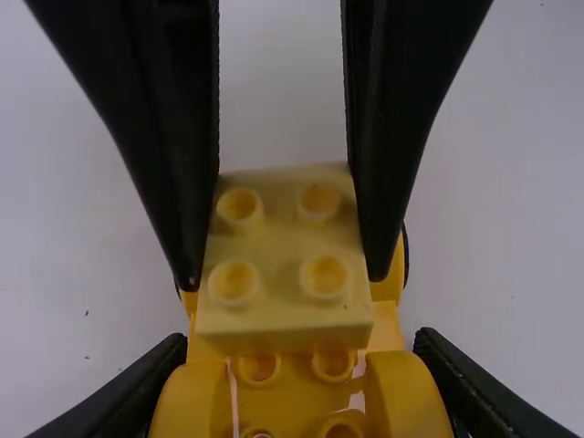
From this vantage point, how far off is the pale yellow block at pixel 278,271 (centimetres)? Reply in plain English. The z-distance from the camera to the pale yellow block at pixel 278,271 is 6.9 centimetres.
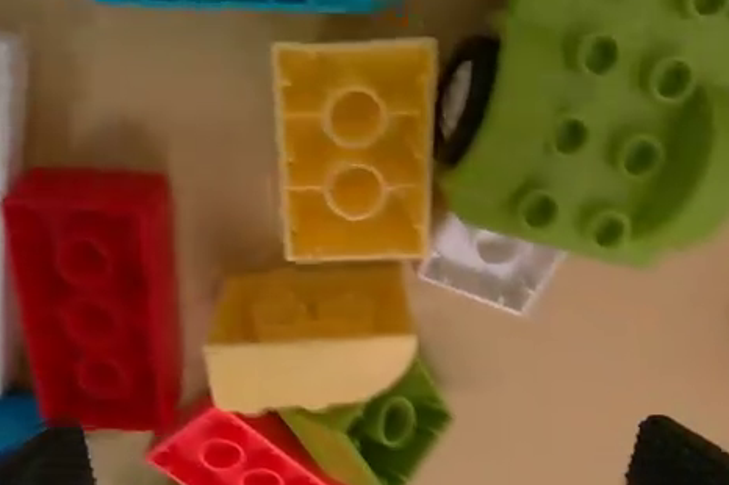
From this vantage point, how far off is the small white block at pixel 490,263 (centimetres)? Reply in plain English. The z-distance from the camera to the small white block at pixel 490,263 is 15.7 centimetres.
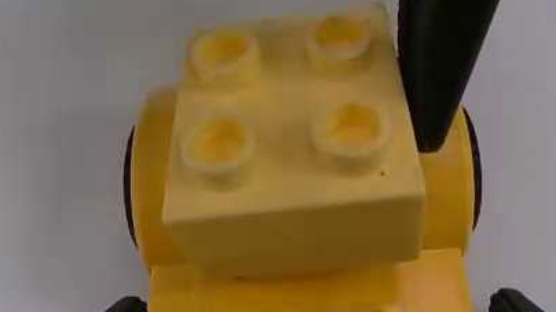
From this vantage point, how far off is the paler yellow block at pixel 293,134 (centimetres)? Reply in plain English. The z-distance from the camera to the paler yellow block at pixel 293,134 is 7.0 centimetres.
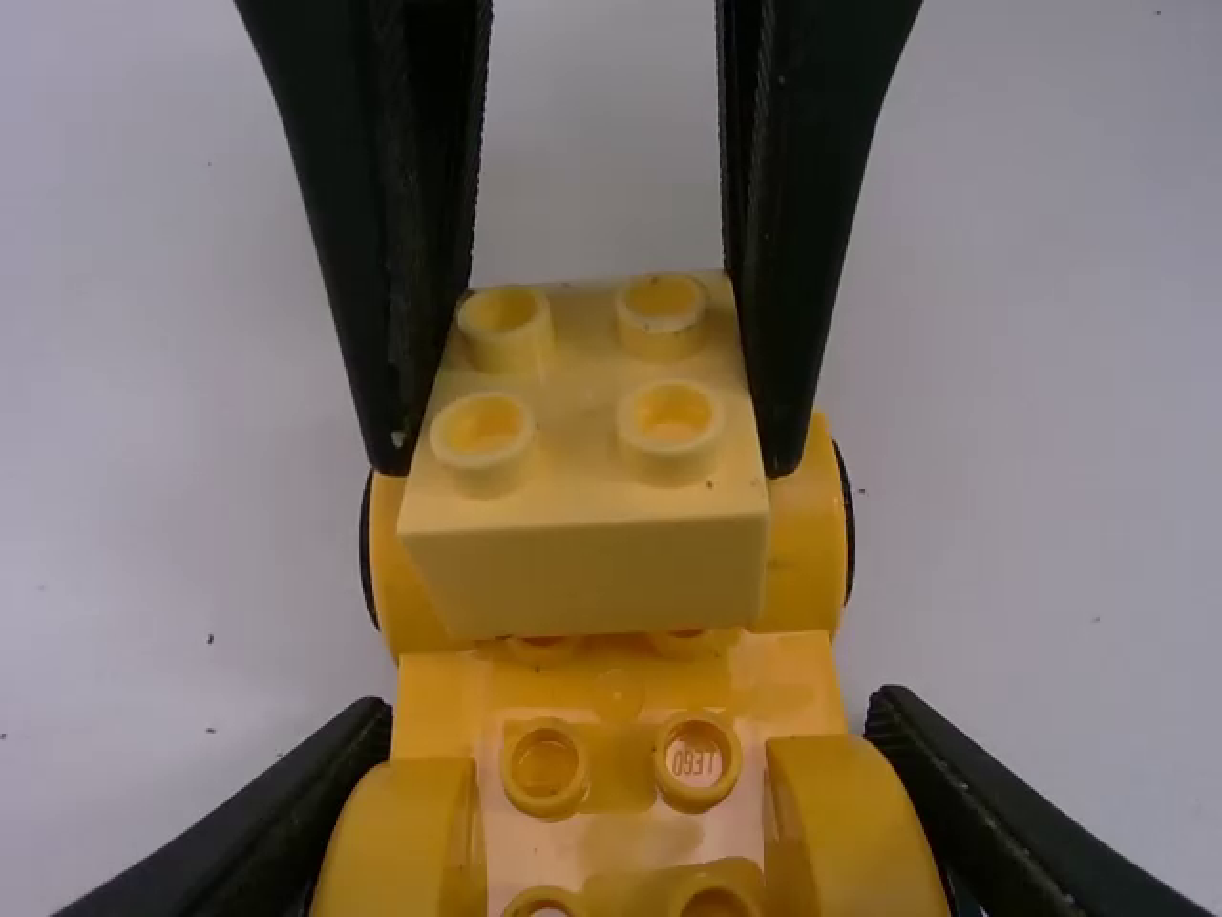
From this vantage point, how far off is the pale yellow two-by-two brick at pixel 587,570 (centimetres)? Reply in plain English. The z-distance from the camera to the pale yellow two-by-two brick at pixel 587,570 is 6.9 centimetres.
